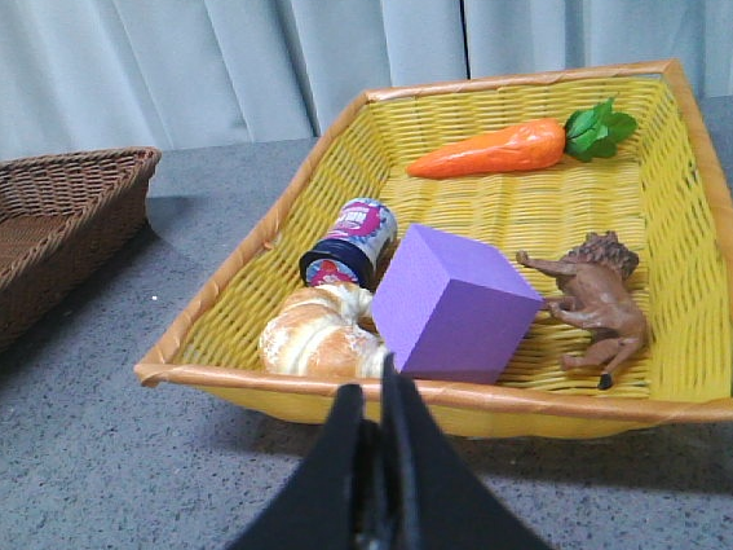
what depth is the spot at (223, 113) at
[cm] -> 79.0 cm.
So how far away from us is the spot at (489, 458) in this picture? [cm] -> 32.3 cm.
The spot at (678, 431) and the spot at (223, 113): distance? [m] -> 0.641 m.
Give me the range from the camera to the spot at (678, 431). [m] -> 0.316 m.
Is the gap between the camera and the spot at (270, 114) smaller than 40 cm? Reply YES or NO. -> NO.
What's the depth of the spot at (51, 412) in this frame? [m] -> 0.419 m.
